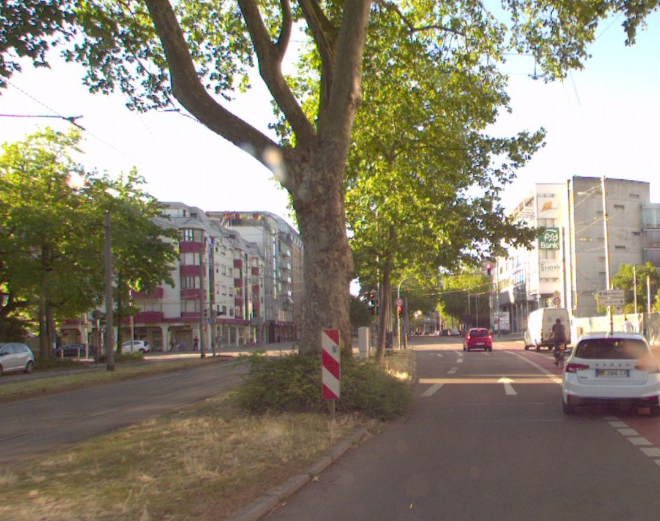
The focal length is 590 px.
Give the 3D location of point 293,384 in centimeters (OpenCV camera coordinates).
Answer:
(-50, 202, 1013)

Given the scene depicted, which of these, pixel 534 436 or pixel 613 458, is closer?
pixel 613 458

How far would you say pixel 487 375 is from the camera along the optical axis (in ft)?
57.6

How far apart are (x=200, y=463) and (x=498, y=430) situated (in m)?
4.01

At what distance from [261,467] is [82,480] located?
1573mm

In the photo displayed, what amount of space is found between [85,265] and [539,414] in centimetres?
3649

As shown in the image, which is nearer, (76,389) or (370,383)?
(370,383)

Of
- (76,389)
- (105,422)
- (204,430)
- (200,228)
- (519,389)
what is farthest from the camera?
(200,228)

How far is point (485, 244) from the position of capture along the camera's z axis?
22797mm

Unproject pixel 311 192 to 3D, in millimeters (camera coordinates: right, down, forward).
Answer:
(-198, -1217, 11887)

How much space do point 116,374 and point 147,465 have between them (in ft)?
62.5

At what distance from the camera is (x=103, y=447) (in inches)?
329

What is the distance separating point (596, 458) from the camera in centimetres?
607

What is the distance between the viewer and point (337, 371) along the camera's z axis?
29.1 ft

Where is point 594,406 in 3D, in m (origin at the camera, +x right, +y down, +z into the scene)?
(4.18, 2.28, 8.63)

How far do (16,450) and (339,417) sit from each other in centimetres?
444

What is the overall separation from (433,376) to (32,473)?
12.5m

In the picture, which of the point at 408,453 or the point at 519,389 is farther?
the point at 519,389

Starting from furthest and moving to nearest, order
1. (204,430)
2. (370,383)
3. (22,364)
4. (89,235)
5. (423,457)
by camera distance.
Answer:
1. (89,235)
2. (22,364)
3. (370,383)
4. (204,430)
5. (423,457)

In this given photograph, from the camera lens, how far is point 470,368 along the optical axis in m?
20.9

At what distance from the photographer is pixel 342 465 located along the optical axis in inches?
264

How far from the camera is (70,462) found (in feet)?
24.6

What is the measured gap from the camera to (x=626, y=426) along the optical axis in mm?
7969
